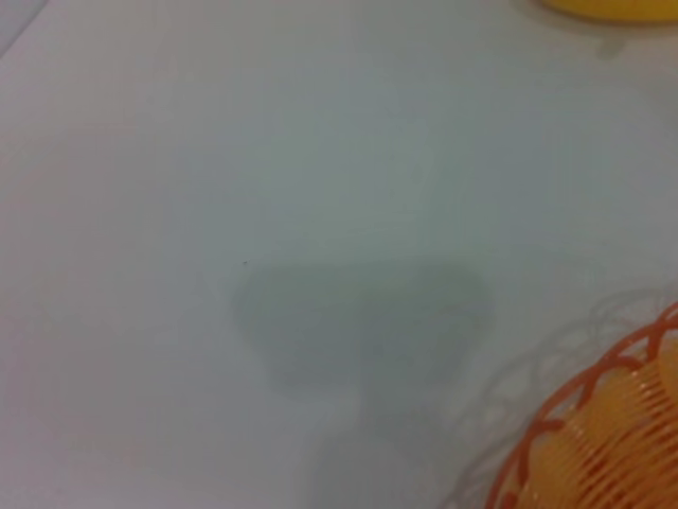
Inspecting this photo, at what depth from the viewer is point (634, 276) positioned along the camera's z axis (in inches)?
10.95

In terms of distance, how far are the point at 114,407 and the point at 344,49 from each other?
228 millimetres

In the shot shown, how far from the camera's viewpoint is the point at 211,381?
277mm

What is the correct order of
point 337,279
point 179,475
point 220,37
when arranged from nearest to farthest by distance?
point 179,475 < point 337,279 < point 220,37

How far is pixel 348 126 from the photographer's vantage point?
1.115 ft

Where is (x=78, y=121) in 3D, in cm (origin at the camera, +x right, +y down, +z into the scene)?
(-14.1, -7.6, 36.4)

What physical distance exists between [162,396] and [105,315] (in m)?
0.051

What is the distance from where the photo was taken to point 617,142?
31.5 cm

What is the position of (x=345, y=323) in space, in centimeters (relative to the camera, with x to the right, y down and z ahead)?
(0.6, 2.9, 28.3)

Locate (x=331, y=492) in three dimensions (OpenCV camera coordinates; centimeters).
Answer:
(0.0, 8.9, 24.7)

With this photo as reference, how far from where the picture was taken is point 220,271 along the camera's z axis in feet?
0.996

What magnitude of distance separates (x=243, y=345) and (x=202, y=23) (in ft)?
0.705

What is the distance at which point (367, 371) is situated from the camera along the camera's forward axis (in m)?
0.271

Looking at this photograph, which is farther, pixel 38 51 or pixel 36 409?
pixel 38 51

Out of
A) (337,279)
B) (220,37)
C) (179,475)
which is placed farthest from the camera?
(220,37)

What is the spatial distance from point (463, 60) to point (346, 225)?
0.121 meters

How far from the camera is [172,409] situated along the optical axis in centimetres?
27.2

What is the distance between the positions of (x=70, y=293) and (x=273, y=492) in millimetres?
138

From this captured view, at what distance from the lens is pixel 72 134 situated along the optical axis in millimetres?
360

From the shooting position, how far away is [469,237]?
29.8 cm

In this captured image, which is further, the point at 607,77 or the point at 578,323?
the point at 607,77

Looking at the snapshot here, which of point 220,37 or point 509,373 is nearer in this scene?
point 509,373
